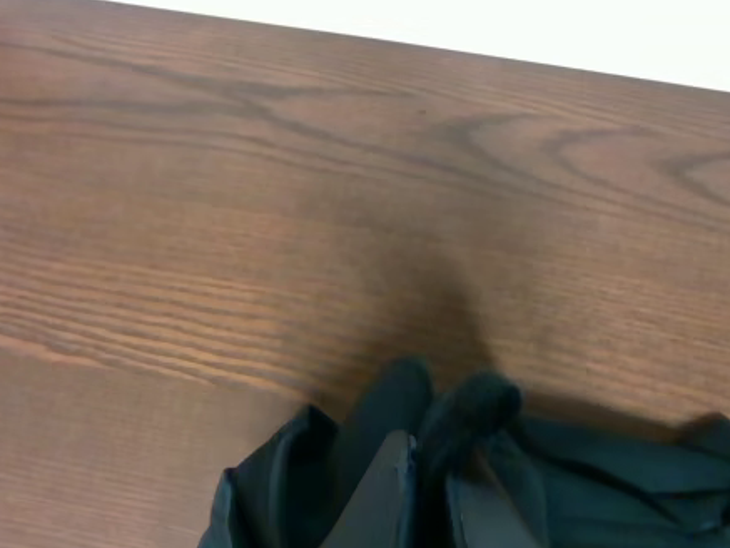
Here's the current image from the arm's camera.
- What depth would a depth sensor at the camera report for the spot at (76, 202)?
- About 47.7 centimetres.
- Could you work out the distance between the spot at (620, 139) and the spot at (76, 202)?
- About 47.5 centimetres.
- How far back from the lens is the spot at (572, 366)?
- About 39.1 centimetres.
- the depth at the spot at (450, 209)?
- About 45.2 centimetres.
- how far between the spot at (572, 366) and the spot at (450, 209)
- About 16.0 centimetres.
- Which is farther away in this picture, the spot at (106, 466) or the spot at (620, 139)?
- The spot at (620, 139).
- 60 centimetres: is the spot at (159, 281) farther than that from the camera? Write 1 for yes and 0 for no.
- 0
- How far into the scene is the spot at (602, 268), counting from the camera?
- About 42.1 centimetres.
